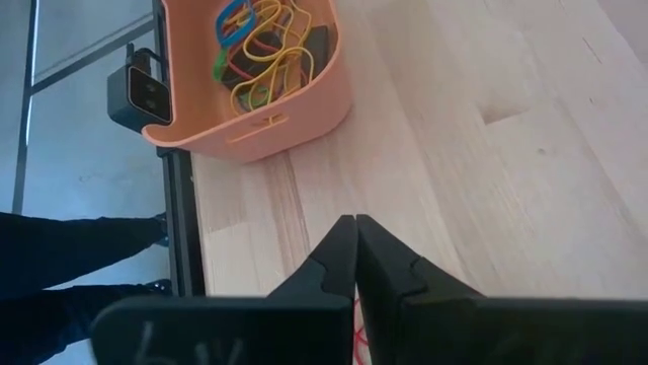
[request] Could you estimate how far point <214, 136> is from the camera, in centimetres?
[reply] 19.8 cm.
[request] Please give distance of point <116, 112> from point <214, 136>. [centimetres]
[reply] 12.7 cm.
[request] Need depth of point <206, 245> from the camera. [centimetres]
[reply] 26.7 cm.
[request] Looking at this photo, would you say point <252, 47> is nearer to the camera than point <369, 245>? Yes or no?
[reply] No.
